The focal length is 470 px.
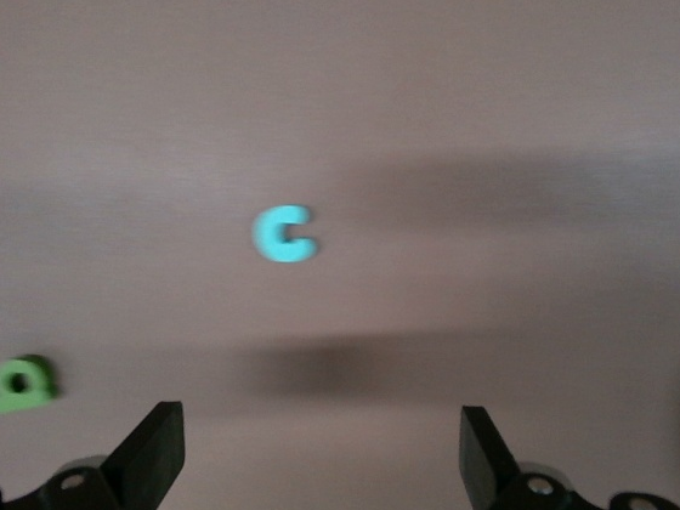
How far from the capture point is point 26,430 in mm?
234

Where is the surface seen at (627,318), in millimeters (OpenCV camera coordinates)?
(129, 29, 207)

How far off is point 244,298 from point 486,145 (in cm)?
12.7

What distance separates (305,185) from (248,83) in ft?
0.17

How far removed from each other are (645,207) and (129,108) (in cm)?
23.0

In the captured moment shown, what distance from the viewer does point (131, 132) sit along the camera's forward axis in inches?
8.28

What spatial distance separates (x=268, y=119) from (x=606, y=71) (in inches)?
5.71

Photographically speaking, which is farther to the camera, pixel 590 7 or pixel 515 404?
pixel 515 404

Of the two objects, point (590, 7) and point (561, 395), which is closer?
point (590, 7)

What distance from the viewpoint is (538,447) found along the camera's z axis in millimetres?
218

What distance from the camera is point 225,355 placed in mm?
222

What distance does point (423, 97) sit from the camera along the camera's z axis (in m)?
0.20

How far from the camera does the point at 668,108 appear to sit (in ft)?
0.64

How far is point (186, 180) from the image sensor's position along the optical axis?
21.2cm

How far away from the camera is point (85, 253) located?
0.22 m

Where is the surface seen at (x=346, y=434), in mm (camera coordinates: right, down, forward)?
(3, 85, 223)

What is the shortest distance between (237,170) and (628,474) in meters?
0.23

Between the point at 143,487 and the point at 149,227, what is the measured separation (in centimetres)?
12.2

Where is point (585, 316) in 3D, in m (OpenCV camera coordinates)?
(0.110, 0.028, 0.208)

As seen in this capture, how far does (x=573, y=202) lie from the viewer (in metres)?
0.20

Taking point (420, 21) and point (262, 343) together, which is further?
point (262, 343)
